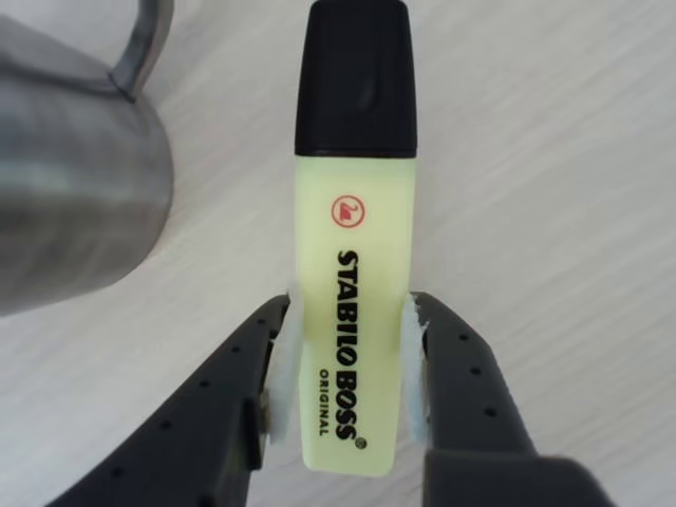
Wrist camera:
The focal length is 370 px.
Question: Depth-wise, which is further back, the point at (186, 135) or the point at (166, 311)?
Answer: The point at (166, 311).

Question: What's the distance from my viewpoint to the yellow pen at pixel (354, 211)?
Answer: 11.1 cm.

Question: Along the viewing direction, how far away is the point at (212, 266)?
Answer: 16.6 cm.

Question: What is the true 3D distance from the yellow pen at pixel (354, 211) to the point at (326, 277)?
Answer: 2.2 cm.

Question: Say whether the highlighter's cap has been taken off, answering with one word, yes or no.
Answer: No

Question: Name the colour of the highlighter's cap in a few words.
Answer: Black.

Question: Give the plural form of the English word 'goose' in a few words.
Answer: The plural is 'geese'.

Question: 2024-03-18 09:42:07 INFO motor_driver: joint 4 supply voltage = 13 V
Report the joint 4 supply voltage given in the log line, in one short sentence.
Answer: The joint 4 supply voltage is 13 V.

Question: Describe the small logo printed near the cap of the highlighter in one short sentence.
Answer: It is a red circle with a small red swan-like shape inside.

